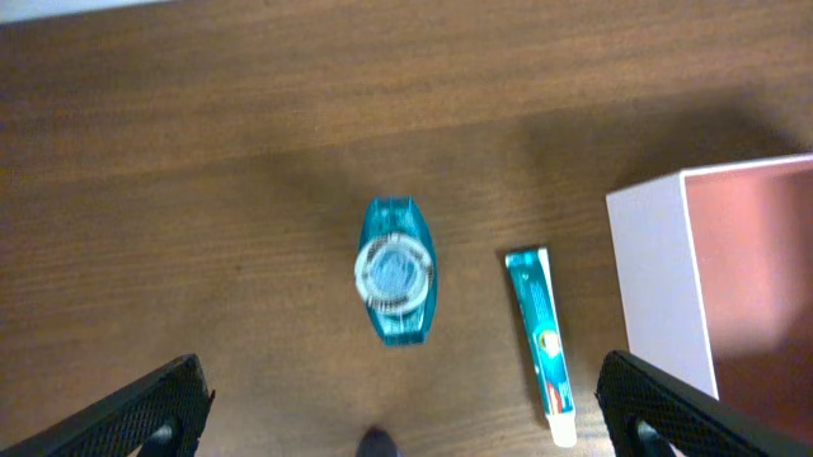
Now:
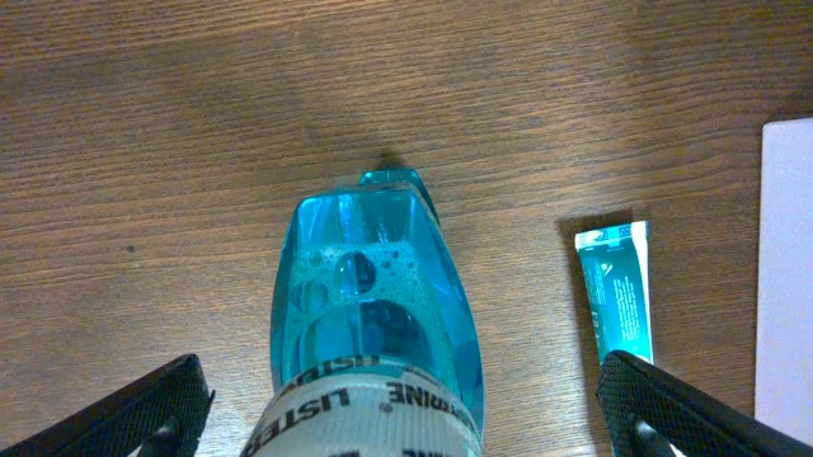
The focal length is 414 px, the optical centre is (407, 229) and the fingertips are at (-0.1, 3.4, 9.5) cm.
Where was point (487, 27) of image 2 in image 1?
[449, 145]
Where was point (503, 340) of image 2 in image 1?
[467, 328]
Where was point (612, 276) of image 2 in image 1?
[529, 282]
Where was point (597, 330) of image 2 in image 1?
[523, 317]
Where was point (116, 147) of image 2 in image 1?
[237, 208]
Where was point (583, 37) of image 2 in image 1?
[502, 150]
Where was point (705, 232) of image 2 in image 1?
[584, 257]
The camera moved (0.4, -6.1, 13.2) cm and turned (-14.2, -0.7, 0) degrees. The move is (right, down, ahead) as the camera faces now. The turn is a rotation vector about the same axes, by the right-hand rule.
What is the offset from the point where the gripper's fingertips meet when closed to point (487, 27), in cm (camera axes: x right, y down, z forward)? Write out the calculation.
Same point in image 1: (449, 145)
Lens distortion: small
Without the rotation = (449, 145) rotated by (14.2, 0.7, 0) degrees = (458, 30)
Parallax in x = 458 - 487 = -29 px
Pixels from centre = 458 - 407 = 51 px
Depth = (focal length * move right - pixels from centre * move ahead) / parallax = (414 * 0.4 - 51 * 13.2) / (-29) = (165.6 - 673.2) / (-29) = -507.6 / (-29) = 17.5 cm
Right of the camera = (x - centre x) * depth / focal length = (487 - 407) * 17.5 / 414 = 3.4 cm
Down from the camera = (y - centre y) * depth / focal length = (27 - 229) * 17.5 / 414 = -8.5 cm
Offset = (right, down, depth) - fingertips = (3.4, -8.5, 17.5) - (-0.1, 3.4, 9.5) = (3.5, -11.9, 8.0) cm
Would the fingertips close on that exact spot? no
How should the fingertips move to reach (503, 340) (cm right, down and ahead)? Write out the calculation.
Same point in image 1: (467, 328)
Lens distortion: small
Without the rotation = (467, 328) rotated by (14.2, 0.7, 0) degrees = (470, 224)
Parallax in y = 224 - 340 = -116 px
Pixels from centre = 224 - 229 = -5 px
Depth = (focal length * move down - pixels from centre * move ahead) / parallax = (414 * (-6.1) - (-5) * 13.2) / (-116) = (-2525.4 - (-66)) / (-116) = -2459.4 / (-116) = 21.2 cm
Right of the camera = (x - centre x) * depth / focal length = (503 - 407) * 21.2 / 414 = 4.9 cm
Down from the camera = (y - centre y) * depth / focal length = (340 - 229) * 21.2 / 414 = 5.7 cm
Offset = (right, down, depth) - fingertips = (4.9, 5.7, 21.2) - (-0.1, 3.4, 9.5) = (5.0, 2.3, 11.7) cm
Would the fingertips close on that exact spot? no
